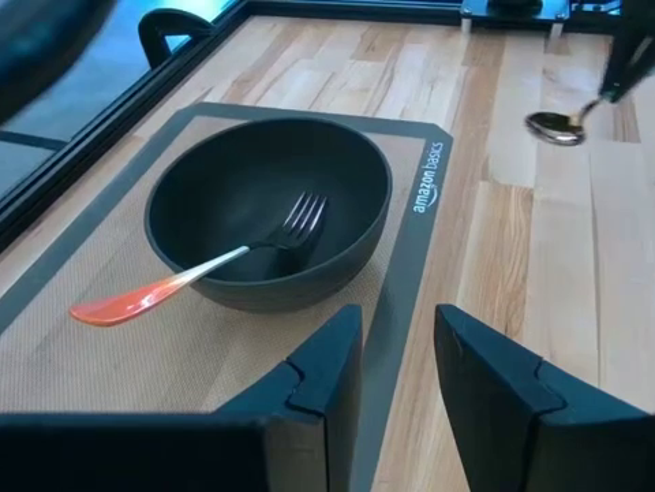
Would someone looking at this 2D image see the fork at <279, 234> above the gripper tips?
yes
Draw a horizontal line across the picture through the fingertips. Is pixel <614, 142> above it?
yes
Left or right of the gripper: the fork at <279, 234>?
left
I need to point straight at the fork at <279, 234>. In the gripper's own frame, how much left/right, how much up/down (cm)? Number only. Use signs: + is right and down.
(-6.9, 4.2)
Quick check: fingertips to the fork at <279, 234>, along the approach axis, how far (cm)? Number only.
20.4
